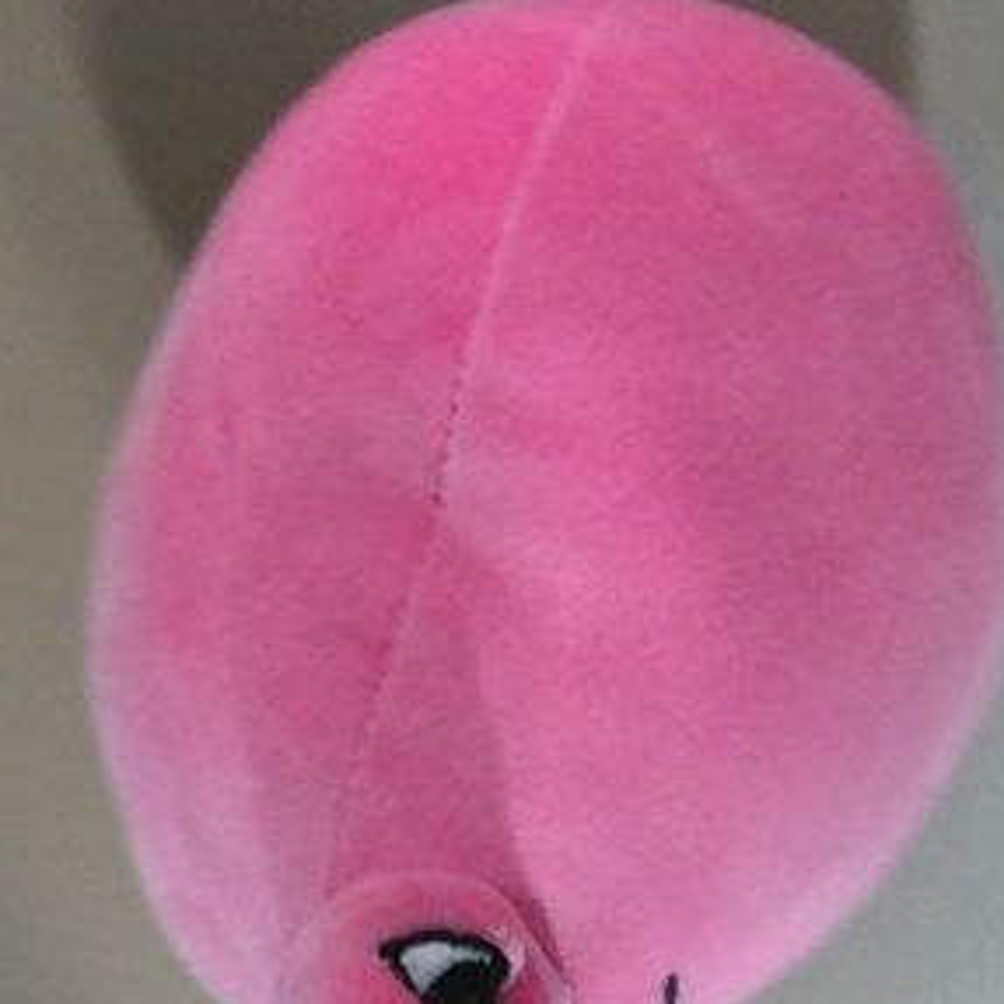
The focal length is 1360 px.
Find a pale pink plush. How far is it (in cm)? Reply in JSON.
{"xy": [557, 540], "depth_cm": 15.1}
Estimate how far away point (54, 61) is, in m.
0.27
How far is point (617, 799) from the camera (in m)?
0.15
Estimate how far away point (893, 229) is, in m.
0.17
